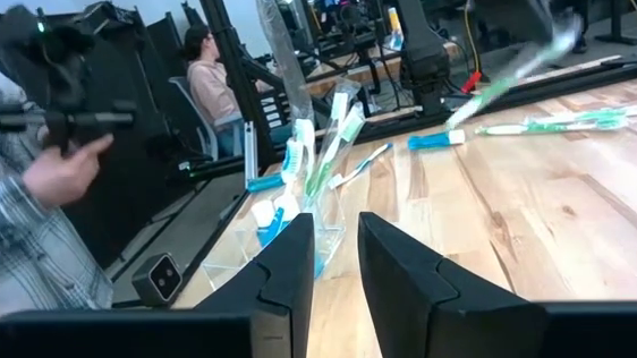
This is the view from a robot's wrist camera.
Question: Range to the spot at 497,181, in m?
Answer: Roughly 0.476 meters from the viewpoint.

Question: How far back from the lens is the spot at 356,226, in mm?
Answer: It's about 483 millimeters away.

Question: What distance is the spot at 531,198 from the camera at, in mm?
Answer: Maybe 422 millimeters.

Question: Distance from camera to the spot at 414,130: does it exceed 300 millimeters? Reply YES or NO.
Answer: YES

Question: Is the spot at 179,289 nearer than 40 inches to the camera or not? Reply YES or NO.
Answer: YES

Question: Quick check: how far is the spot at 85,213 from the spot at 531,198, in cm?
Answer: Around 285.4 centimeters.

